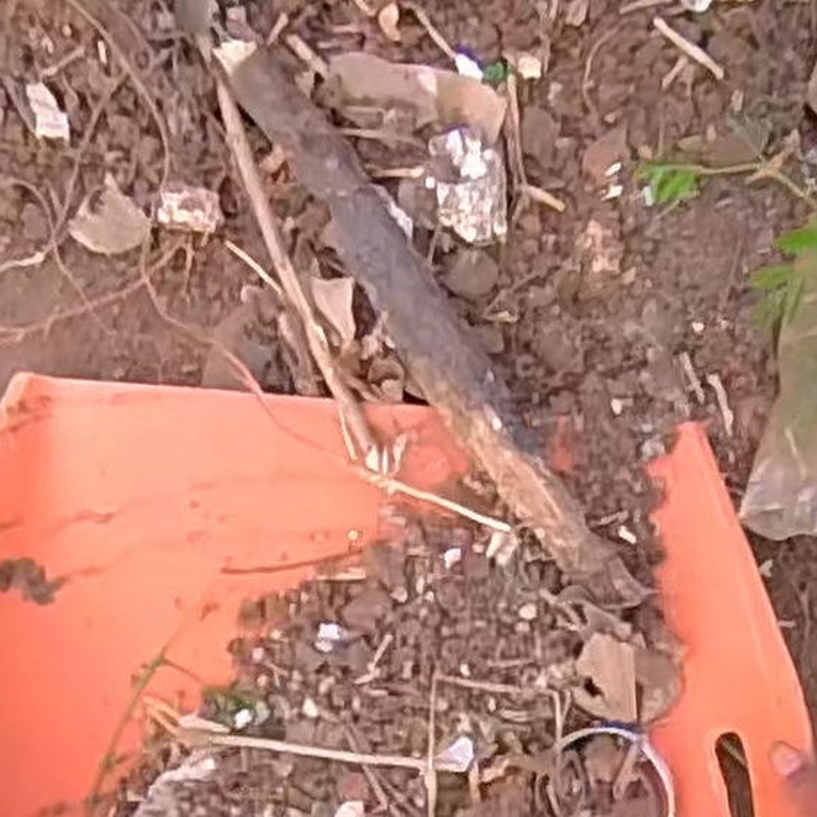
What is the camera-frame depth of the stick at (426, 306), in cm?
58.4
